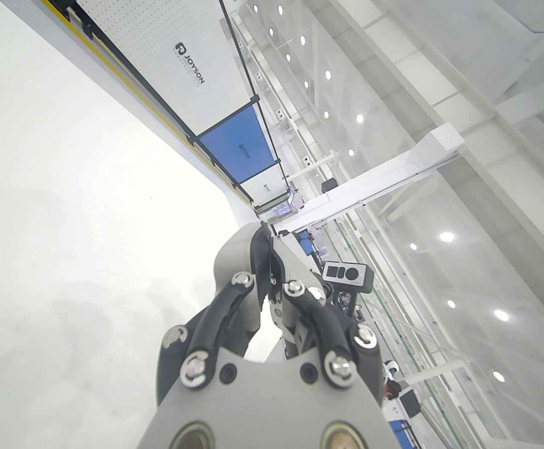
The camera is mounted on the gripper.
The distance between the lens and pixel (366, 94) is 391.1cm.
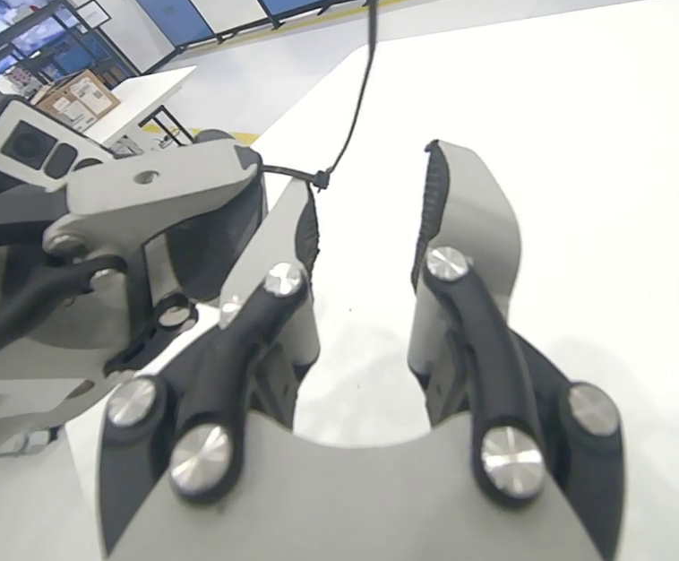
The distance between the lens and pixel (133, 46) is 370.5cm.
